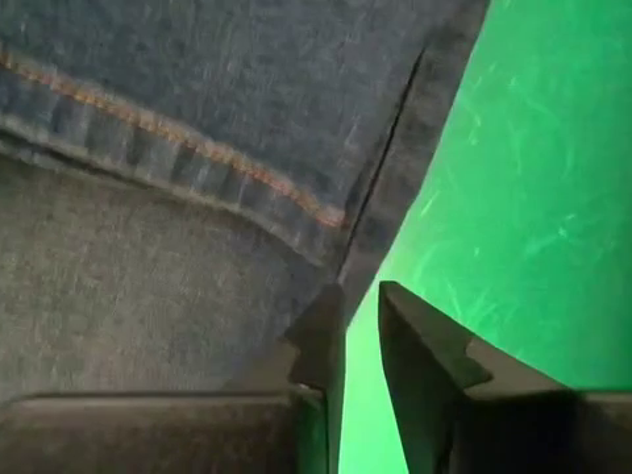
* **the spot at (560, 20) range from camera:** 16 cm.
* **measured depth of the spot at (149, 78):** 11 cm.
* **nearer to lens (the spot at (95, 98) / the spot at (368, 435)):** The spot at (95, 98).
* **the spot at (346, 407) range from camera:** 16 cm.
* **larger camera distance the spot at (94, 307) or the spot at (240, 428):** The spot at (94, 307).
